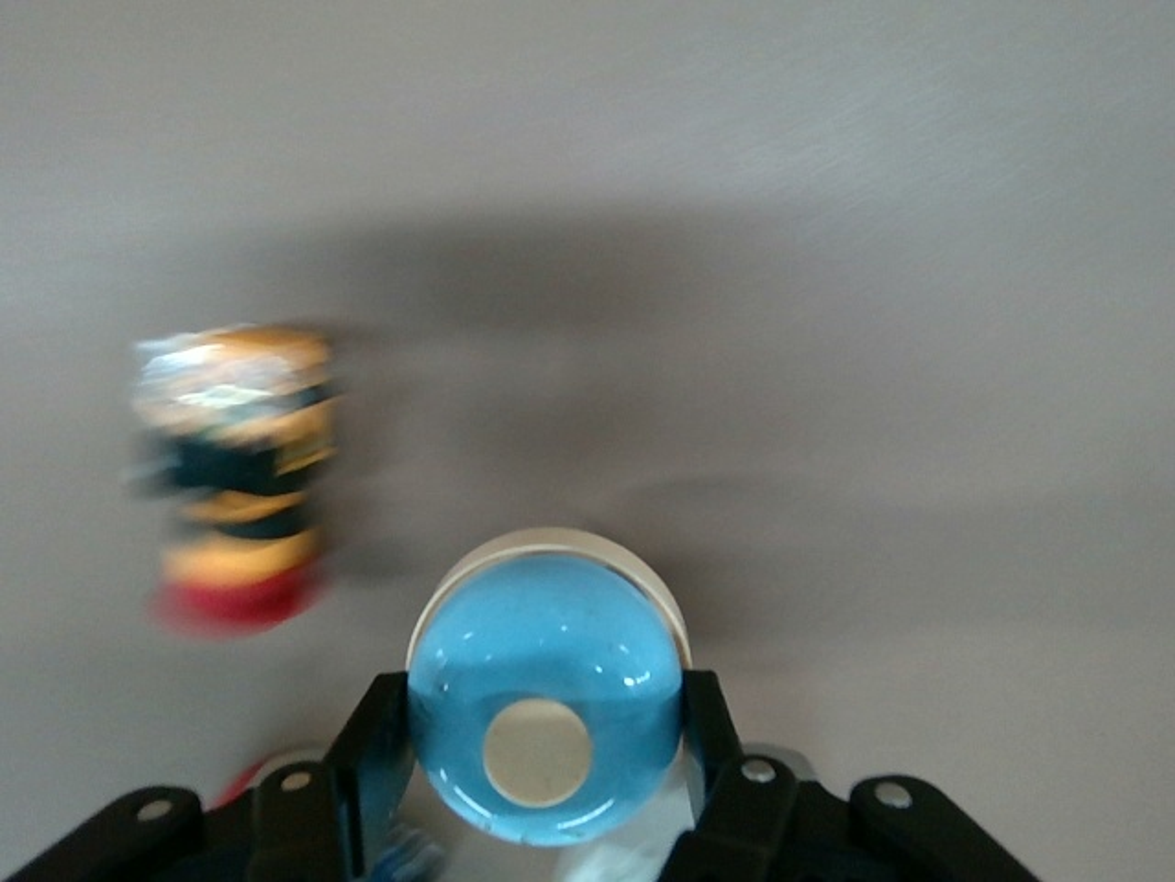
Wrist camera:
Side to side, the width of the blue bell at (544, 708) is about 5.3 centimetres.
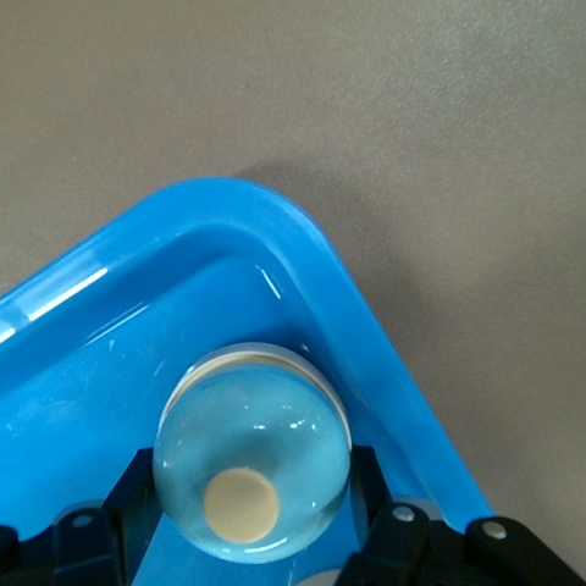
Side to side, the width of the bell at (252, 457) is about 5.5 centimetres.
